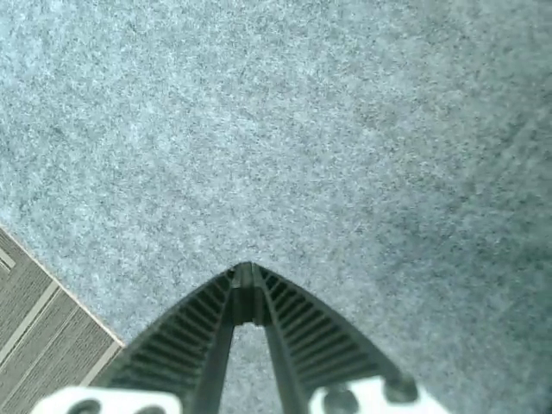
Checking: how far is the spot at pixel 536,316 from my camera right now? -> Roughly 19.9 cm from the viewpoint.
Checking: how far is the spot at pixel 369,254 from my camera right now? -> Roughly 21.5 cm from the viewpoint.
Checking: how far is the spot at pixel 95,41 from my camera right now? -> Roughly 24.6 cm from the viewpoint.
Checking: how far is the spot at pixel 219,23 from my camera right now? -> Roughly 22.9 cm from the viewpoint.
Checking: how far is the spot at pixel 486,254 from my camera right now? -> Roughly 20.4 cm from the viewpoint.
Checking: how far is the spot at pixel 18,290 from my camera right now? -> Roughly 104.9 cm from the viewpoint.
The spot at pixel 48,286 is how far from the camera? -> That's 103.8 cm.
